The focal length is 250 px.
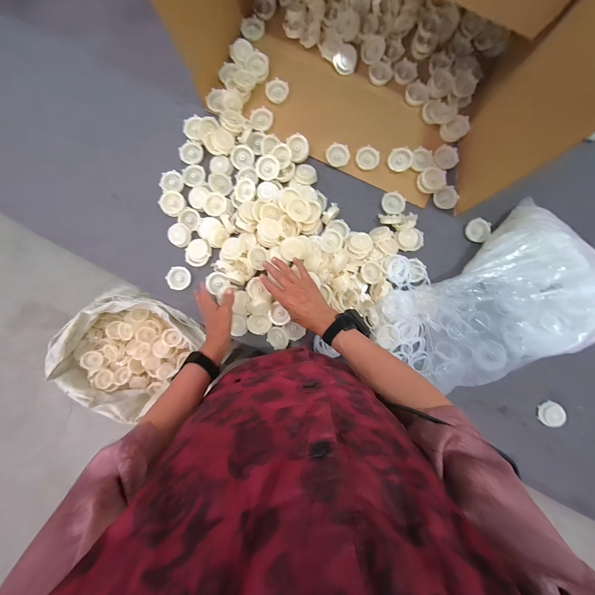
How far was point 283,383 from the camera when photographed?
0.290 meters

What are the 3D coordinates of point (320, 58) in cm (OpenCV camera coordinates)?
(5.9, -62.0, 65.6)

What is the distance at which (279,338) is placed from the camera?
2.053ft

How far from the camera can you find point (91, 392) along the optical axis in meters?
0.769

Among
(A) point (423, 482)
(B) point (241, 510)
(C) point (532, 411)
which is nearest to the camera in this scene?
(B) point (241, 510)

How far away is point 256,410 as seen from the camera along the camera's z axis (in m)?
0.243

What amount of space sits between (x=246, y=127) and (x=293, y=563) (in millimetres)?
754

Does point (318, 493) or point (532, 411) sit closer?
point (318, 493)

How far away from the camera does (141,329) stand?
82.0 cm

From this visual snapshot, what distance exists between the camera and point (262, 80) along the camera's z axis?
2.118 feet

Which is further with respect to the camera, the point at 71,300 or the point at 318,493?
the point at 71,300

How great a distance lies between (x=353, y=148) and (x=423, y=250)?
0.336 m

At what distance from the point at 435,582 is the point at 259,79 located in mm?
884

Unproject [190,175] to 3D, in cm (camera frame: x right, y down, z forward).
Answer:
(-27.8, -31.7, 65.3)

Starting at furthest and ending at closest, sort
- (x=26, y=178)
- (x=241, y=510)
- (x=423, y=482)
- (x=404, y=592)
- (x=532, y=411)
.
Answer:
(x=26, y=178)
(x=532, y=411)
(x=423, y=482)
(x=241, y=510)
(x=404, y=592)

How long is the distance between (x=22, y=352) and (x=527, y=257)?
1978 millimetres

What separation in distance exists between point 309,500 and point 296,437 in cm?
5.6

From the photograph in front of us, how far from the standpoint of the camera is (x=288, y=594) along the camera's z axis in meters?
0.125

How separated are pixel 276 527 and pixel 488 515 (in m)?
0.187

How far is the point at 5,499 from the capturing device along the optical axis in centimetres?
132.5

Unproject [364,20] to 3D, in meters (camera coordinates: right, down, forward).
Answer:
(0.168, -0.694, 0.633)

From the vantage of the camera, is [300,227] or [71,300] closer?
[300,227]

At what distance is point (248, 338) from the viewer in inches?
25.74
